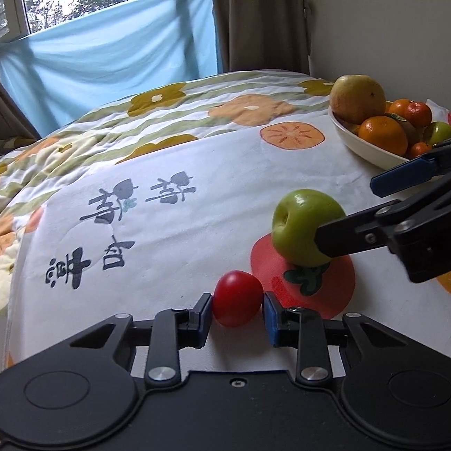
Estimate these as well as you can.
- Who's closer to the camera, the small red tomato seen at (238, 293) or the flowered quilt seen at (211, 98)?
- The small red tomato
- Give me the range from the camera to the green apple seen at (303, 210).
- Approximately 15.8 cm
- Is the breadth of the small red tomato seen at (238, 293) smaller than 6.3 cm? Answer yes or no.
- Yes
